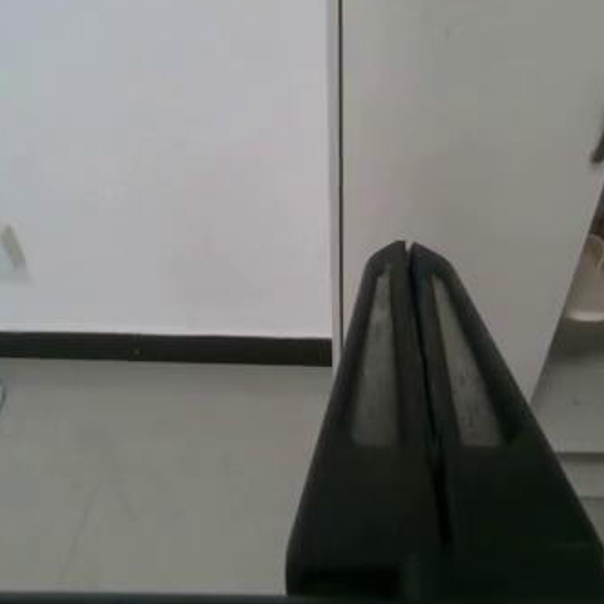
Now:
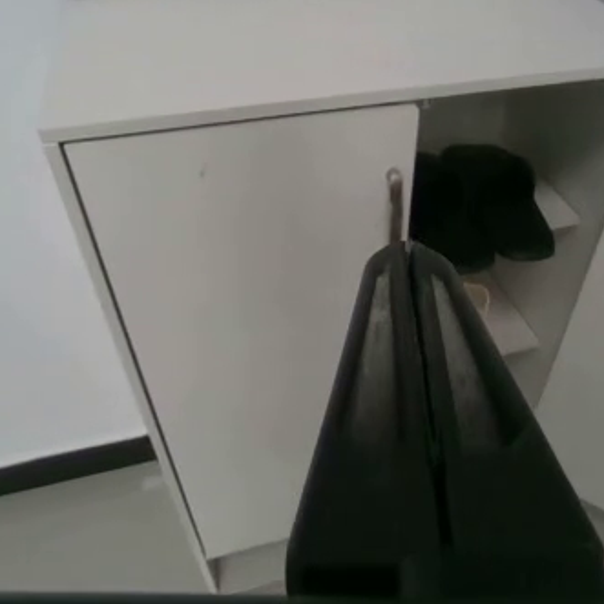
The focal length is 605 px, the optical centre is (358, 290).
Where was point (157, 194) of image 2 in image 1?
[405, 49]
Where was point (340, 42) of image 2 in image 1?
out of view
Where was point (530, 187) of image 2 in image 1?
out of view
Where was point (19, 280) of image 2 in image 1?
[235, 168]
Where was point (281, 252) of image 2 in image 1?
[497, 132]
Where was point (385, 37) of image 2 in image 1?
out of view
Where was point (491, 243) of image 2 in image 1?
out of view
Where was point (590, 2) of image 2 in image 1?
out of view
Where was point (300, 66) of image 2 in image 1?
out of view
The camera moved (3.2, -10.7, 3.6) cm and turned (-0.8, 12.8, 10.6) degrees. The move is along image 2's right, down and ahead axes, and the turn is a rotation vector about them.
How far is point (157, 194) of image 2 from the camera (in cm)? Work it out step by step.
In image 1: (405, 49)
Lens distortion: small
Corrected for the turn = (405, 49) rotated by (0.8, -12.8, -10.6) degrees = (222, 43)
Disparity in y = 43 - 194 = -151 px
Pixels from centre = 43 - 290 = -247 px
Depth = (focal length · move down - pixels from centre · move ahead) / disparity = (605 · (-10.7) - (-247) · 3.6) / (-151) = (-6473.5 - (-889.2)) / (-151) = -5584.3 / (-151) = 37.0 cm
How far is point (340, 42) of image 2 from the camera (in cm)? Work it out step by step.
In image 1: out of view, so can't triangulate
Estimated depth ≈ 43.4 cm
